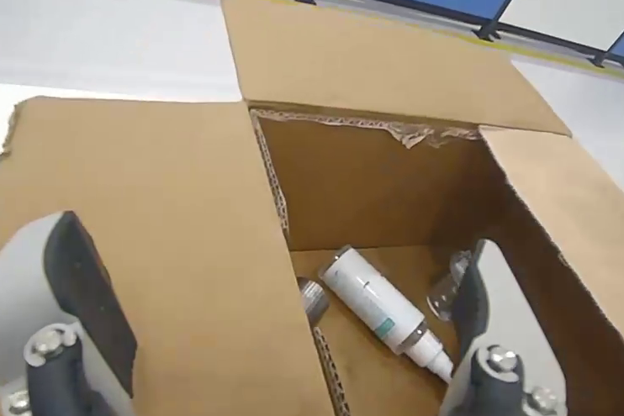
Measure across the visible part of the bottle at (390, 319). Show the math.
True span ≈ 3.8 cm
Edge pixels: (376, 334), (408, 302)
Span in pixels = √((408 - 376)² + (334 - 302)²) = 45 px
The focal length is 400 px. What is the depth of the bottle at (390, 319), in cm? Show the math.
Depth = focal length × true span / span in pixels = 400 × 3.8 / 45 = 33.8 cm
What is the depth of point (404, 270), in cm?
40.6
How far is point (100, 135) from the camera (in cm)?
20.4
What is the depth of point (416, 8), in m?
2.66
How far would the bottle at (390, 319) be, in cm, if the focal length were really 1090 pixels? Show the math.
Depth = focal length × true span / span in pixels = 1090 × 3.8 / 45 = 92.0 cm
